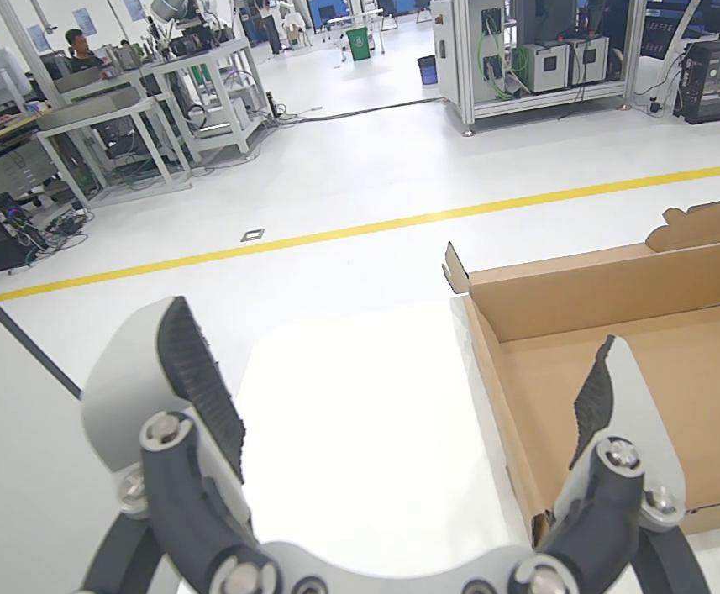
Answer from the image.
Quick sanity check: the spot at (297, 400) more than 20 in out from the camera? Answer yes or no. No.
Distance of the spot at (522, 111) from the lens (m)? About 3.001 m.
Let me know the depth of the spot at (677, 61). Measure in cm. About 253.4 cm.
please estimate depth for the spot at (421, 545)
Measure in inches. About 10.8 in.
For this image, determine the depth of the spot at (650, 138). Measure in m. About 2.290 m.
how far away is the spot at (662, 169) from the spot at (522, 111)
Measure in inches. About 51.1 in.
